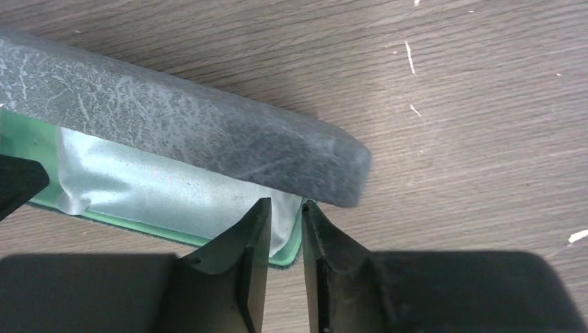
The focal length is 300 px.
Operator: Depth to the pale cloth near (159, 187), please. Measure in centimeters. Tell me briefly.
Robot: The depth of the pale cloth near (159, 187) is 16.1 centimeters.
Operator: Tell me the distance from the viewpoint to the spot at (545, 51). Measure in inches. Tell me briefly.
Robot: From the viewpoint of this photo, the spot at (545, 51) is 5.7 inches away.
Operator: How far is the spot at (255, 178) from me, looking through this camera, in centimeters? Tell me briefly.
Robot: Seen from the camera, the spot at (255, 178) lies at a depth of 7.6 centimeters.
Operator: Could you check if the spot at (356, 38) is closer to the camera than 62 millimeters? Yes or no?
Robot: No
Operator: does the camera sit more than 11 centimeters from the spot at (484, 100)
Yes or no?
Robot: Yes
